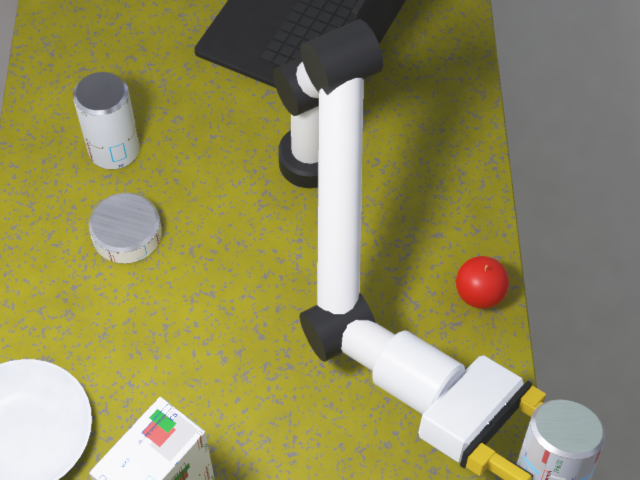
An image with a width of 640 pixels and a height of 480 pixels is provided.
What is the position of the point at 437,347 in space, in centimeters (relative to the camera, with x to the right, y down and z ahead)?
(13.7, 12.5, 138.4)

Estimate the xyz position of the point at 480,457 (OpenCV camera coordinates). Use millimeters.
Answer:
(160, 217, 1181)

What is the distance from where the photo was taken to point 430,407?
1.215 meters

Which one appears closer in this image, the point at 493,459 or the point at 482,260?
the point at 493,459

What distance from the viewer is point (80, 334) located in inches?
54.64

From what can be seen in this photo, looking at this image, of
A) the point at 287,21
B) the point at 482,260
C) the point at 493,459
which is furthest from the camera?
the point at 287,21

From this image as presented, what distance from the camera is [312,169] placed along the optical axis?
4.818 ft

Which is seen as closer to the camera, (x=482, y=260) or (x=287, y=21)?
(x=482, y=260)

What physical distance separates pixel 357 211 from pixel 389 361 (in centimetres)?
16.3

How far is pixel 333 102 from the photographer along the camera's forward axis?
123.3 cm

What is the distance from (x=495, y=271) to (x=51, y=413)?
1.741 ft

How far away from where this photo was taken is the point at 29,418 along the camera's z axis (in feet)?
4.360

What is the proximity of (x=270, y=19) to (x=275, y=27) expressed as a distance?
1.6 centimetres

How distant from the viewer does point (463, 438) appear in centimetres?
118.5

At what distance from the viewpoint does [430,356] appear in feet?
4.077

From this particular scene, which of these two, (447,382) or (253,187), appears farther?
(253,187)

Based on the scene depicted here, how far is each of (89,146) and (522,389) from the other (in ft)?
2.013

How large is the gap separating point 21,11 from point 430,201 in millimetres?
632

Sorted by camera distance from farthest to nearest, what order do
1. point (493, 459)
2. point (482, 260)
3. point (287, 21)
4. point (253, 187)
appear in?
point (287, 21) > point (253, 187) > point (482, 260) > point (493, 459)

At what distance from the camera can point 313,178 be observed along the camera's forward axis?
147.3 cm

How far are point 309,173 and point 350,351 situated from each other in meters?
0.277

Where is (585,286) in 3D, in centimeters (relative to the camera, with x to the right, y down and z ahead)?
(48.6, 8.5, 217.1)

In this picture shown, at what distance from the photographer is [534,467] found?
1167 millimetres
